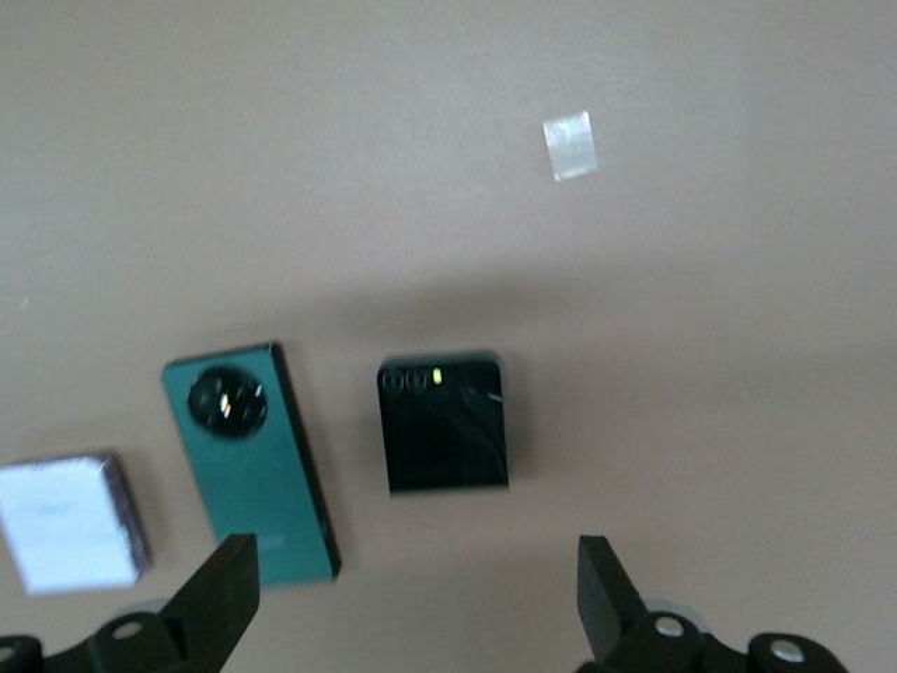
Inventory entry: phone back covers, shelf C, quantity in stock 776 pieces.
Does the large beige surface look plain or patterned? Mostly plain
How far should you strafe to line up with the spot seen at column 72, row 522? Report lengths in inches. left 9 inches
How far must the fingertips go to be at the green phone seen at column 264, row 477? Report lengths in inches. about 8 inches
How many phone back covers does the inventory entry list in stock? The entry lists 776 pieces in stock.
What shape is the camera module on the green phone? Round, like a circle
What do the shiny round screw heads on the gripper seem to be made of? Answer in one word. Metal
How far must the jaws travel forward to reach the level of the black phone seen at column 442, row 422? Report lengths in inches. about 6 inches
